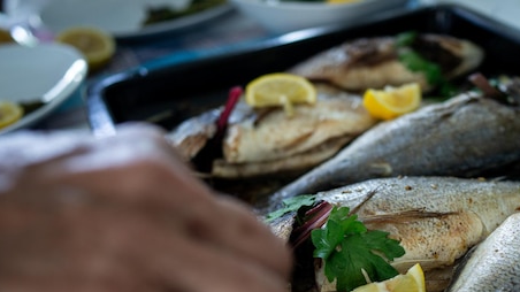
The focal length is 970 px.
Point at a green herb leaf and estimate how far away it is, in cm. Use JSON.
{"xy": [354, 251], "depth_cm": 59.9}
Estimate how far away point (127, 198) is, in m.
0.378
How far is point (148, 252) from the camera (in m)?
0.377
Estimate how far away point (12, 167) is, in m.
0.382
